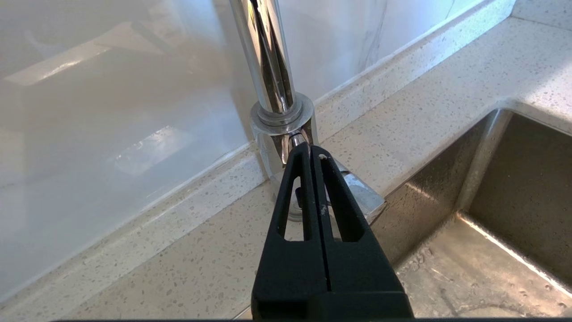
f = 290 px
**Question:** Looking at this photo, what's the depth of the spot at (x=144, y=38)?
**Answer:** About 17 centimetres

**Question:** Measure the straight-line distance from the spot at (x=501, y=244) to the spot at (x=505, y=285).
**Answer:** About 6 centimetres

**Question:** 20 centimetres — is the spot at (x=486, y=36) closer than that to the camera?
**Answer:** No

